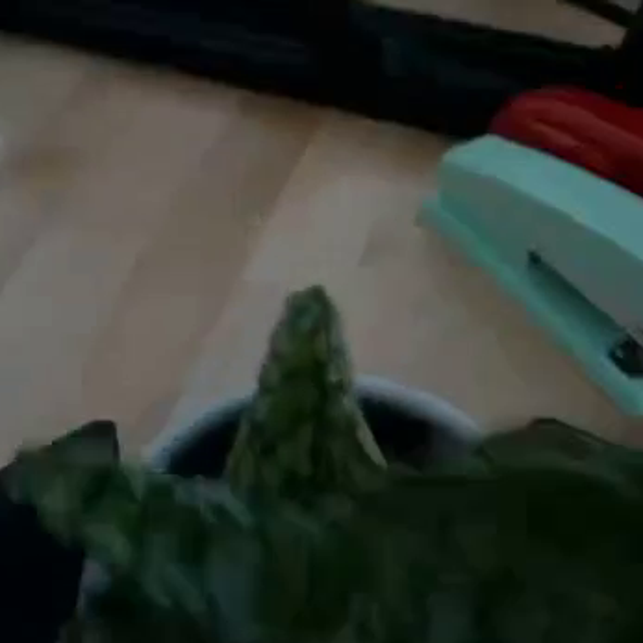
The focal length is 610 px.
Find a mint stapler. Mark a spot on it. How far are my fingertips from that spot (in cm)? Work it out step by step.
Where the fingertips would meet: at (324, 437), depth ≈ 10.9 cm
Mint stapler: at (623, 278), depth ≈ 18.5 cm
Forward = object depth - fingertip depth = 18.5 - 10.9 = 7.6 cm
Right of the fingertips ≈ 10.0 cm
Down from the fingertips ≈ -3.6 cm
Distance = √(forward² + right² + down²) = √(7.6² + 10.0² + (-3.6)²) = 13.1 cm
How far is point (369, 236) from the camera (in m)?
0.246
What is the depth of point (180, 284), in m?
0.232
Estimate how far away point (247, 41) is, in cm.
30.3
